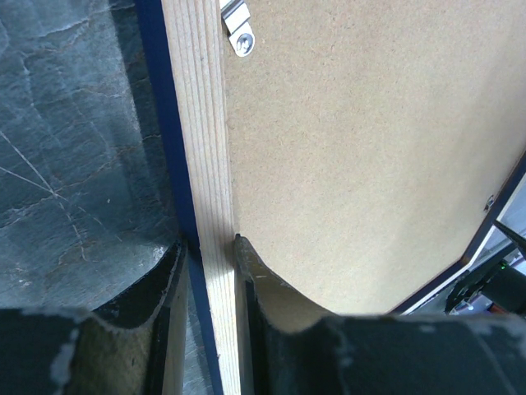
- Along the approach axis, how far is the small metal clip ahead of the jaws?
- 2.2 cm
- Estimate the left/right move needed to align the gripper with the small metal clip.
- right by 1.0 cm
